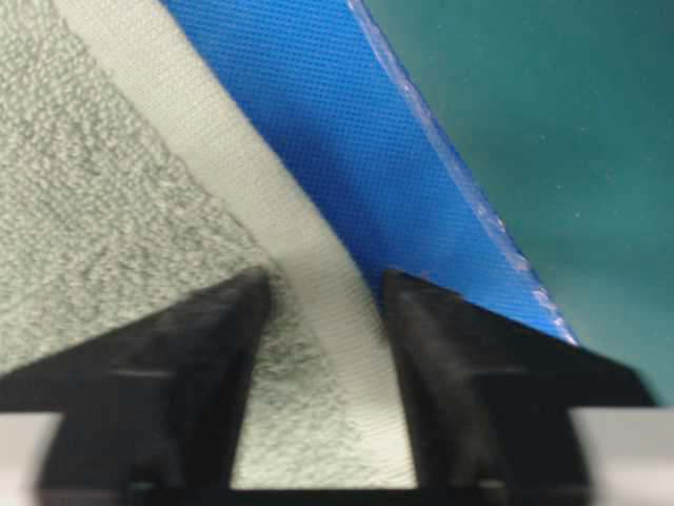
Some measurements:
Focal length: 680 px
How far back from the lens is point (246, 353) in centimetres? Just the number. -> 12.9
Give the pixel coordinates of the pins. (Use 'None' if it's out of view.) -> None
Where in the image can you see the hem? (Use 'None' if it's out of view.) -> (212, 148)
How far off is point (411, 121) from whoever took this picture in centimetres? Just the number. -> 14.2
